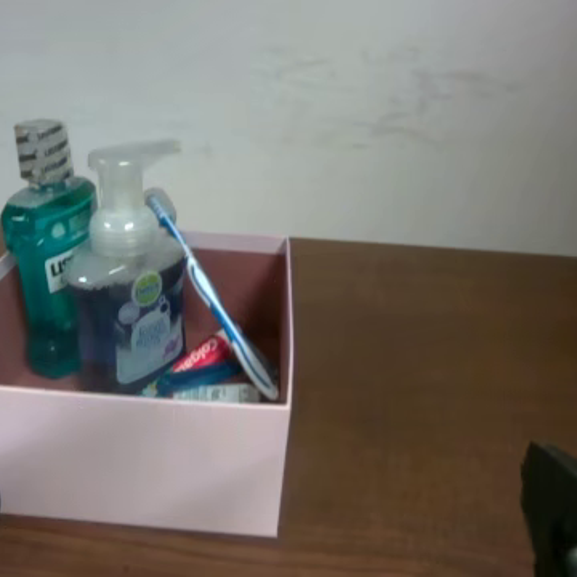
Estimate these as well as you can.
fingers to the red tube at (205, 361) forward along the tool axis	24cm
the red tube at (205, 361) L/R of the fingertips	left
Euclidean distance to the green bottle at (50, 258) from fingertips	27cm
